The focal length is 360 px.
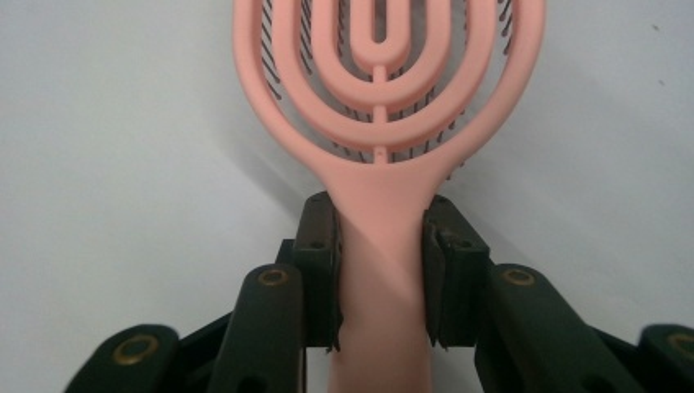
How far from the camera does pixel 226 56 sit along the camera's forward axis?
13.0 cm

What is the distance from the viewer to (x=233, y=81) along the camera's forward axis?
5.04 inches

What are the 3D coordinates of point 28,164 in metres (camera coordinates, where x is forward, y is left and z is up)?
(0.128, 0.115, 0.011)

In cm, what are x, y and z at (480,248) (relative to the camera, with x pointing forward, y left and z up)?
(6.8, -2.6, -1.0)

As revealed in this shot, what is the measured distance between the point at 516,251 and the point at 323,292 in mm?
72

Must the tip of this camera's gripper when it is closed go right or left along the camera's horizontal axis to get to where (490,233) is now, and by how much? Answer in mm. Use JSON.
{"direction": "right", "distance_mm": 37}

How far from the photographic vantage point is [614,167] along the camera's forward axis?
11.4 centimetres

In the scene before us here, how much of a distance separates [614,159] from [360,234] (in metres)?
0.092

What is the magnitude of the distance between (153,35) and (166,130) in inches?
1.52

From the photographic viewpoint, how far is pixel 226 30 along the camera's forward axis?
13.1 cm

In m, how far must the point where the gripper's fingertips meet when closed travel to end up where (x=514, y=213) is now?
0.045

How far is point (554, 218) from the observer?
11.3cm

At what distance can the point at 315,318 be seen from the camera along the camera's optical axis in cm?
7.1

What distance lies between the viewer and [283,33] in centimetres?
8.5

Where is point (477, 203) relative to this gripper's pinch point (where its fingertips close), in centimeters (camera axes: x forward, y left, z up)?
(0.3, -3.4, 0.4)

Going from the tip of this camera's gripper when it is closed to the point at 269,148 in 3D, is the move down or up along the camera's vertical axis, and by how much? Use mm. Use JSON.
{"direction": "up", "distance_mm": 23}

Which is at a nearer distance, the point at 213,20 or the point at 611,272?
the point at 611,272

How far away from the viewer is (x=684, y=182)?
112 millimetres

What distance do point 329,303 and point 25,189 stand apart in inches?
5.00

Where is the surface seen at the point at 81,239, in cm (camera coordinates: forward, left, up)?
(12.2, 9.2, -1.5)

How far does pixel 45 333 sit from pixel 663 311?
0.646 ft

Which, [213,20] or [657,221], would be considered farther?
[213,20]

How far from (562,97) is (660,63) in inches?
1.36

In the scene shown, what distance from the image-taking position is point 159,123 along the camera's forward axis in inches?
5.02
